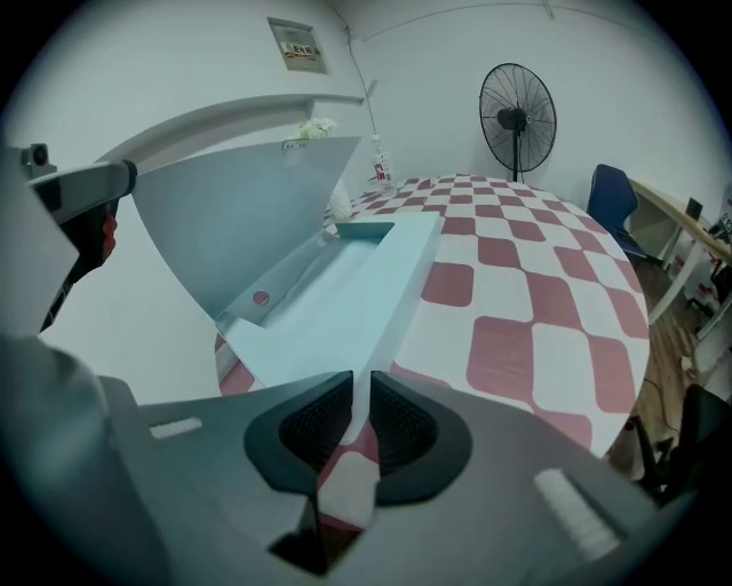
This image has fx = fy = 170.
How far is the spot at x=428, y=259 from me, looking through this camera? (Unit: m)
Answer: 0.221 m
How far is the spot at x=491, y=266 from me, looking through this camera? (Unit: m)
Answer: 0.214 m
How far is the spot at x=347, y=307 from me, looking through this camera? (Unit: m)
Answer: 0.153 m
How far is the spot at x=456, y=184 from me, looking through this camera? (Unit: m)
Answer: 0.529 m
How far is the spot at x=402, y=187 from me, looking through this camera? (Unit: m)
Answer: 0.653 m
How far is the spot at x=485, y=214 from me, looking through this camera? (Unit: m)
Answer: 0.322 m
